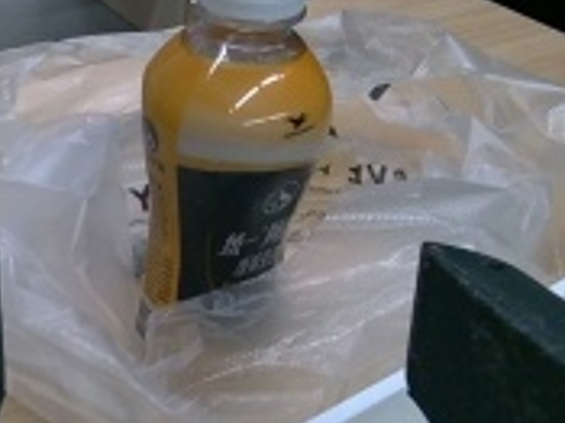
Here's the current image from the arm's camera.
1. Give a pixel on the bag, and its distance along the optical axis in centimeters.
(482, 140), 36.7 cm
2. What's the z-distance of the spot at pixel (40, 150) from the camera in centimeters? Digits only.
26.7
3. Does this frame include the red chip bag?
No.
